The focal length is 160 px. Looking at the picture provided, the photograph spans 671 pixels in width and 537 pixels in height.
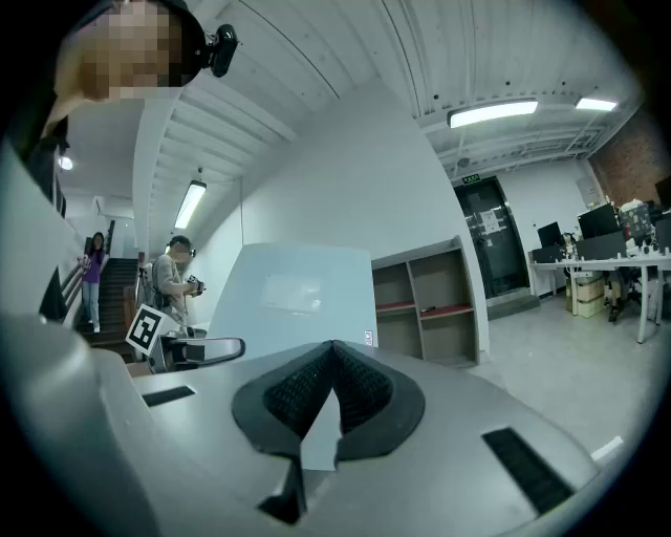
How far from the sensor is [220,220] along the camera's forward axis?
213.7 centimetres

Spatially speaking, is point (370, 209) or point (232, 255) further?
point (232, 255)

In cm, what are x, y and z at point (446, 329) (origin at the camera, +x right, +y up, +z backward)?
(56.7, -33.1, -69.0)

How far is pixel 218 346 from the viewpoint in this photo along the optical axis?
15.9cm

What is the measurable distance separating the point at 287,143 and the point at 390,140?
43.51 inches

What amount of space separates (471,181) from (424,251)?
9.196ft

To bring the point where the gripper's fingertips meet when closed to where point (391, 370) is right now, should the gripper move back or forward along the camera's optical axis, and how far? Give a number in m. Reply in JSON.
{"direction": "back", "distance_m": 0.038}

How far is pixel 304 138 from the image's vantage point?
4.134 ft

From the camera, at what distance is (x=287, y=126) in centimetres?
123.6

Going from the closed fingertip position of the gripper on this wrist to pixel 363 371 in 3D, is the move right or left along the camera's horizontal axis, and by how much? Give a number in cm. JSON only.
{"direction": "right", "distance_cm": 2.2}

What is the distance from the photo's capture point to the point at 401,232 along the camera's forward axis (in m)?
0.853

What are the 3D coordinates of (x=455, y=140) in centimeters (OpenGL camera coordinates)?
(169.2, 178.8, -156.5)

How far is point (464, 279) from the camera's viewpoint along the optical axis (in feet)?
2.084

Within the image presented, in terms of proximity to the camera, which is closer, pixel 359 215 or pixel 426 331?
pixel 426 331

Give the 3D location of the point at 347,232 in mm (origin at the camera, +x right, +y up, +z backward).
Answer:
(74, 221, -1024)

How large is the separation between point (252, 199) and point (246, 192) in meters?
0.217

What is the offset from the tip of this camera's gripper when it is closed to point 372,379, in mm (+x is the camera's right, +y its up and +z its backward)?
(26, -5, 36)

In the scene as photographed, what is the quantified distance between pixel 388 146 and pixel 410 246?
0.695 m

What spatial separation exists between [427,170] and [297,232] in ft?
3.344

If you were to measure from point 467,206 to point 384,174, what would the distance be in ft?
10.185

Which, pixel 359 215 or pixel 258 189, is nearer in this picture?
pixel 359 215

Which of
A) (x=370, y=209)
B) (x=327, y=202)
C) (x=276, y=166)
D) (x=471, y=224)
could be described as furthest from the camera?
(x=471, y=224)

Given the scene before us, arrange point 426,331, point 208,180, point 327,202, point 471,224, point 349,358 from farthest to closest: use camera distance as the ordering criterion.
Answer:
point 471,224 → point 208,180 → point 327,202 → point 426,331 → point 349,358

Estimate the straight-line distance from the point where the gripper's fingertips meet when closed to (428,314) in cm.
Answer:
76.1

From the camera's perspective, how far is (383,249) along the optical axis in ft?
2.971

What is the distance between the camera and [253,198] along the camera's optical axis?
1.640m

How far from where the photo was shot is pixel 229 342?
16.8 centimetres
